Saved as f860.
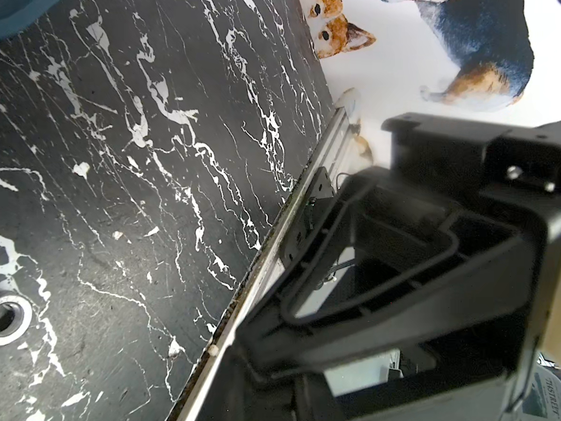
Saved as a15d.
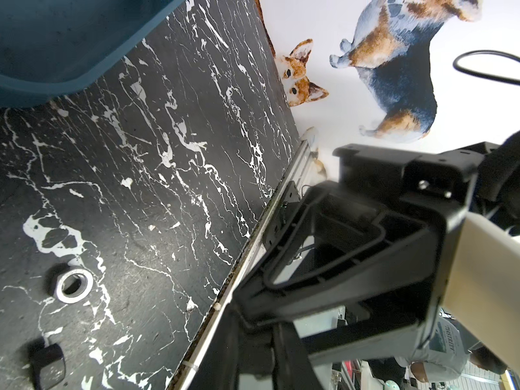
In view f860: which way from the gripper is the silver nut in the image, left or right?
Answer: left
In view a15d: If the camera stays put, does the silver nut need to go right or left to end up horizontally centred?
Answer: right
